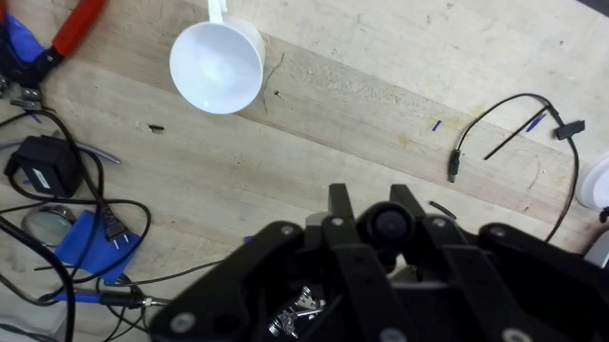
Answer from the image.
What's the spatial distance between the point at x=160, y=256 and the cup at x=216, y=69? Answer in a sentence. The straight-line distance between the point at x=160, y=256 and the cup at x=216, y=69 is 314 mm.
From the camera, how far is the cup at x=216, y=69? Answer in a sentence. The camera sees the cup at x=216, y=69 at a depth of 282 mm.
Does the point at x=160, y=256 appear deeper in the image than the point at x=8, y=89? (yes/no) yes
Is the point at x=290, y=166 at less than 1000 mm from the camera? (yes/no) yes
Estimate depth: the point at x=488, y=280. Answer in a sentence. Seen from the camera, the point at x=488, y=280 lies at a depth of 90 mm.
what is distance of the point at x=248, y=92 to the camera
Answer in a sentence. The camera's distance to the point at x=248, y=92 comes out to 288 mm.
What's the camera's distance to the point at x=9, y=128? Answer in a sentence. The photo places the point at x=9, y=128 at a depth of 381 mm.
